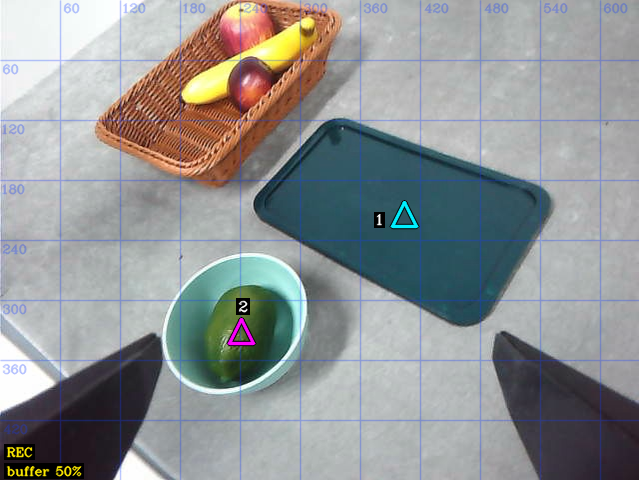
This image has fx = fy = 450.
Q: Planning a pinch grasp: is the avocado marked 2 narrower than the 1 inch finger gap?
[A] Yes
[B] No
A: B
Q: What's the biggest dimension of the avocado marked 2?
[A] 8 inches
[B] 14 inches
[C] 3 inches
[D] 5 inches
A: C
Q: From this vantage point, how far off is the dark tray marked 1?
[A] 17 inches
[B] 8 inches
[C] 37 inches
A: A
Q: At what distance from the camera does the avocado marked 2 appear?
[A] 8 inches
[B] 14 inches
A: B
